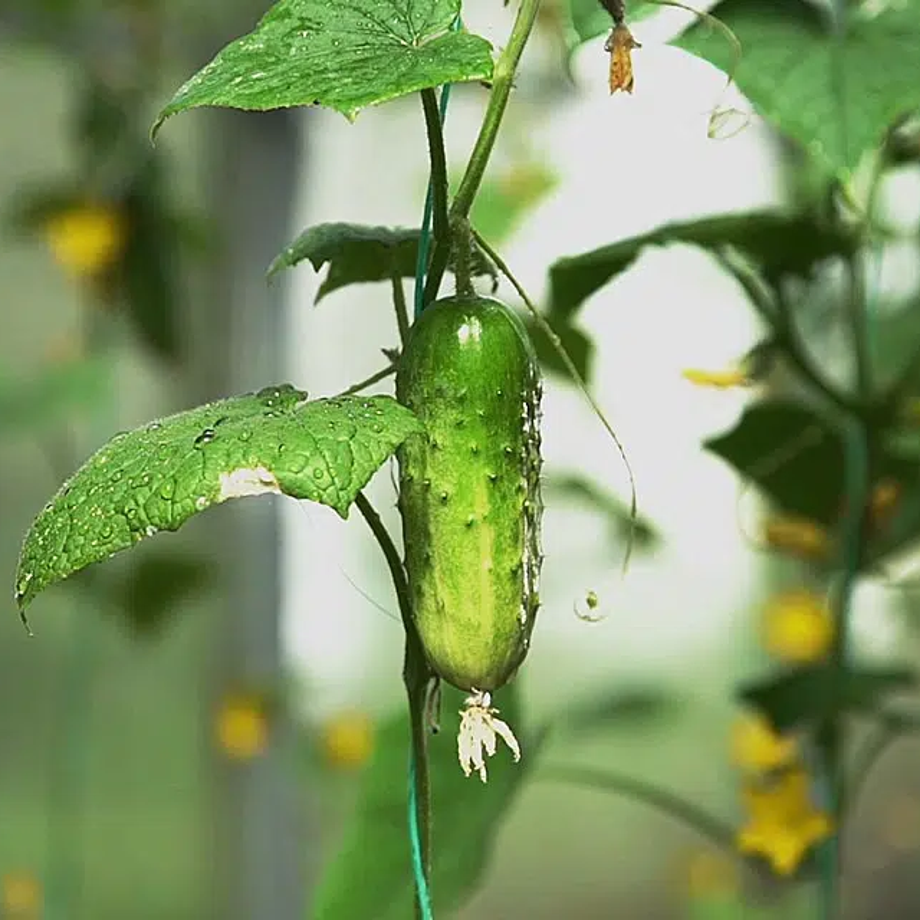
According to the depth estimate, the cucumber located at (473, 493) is 22.1 inches from the camera.
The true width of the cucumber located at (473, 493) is 1.3 inches.
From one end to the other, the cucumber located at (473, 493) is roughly 4.7 inches.
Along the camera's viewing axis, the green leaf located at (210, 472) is 20.8 inches out.
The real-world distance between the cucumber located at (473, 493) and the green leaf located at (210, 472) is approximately 2.8 inches.
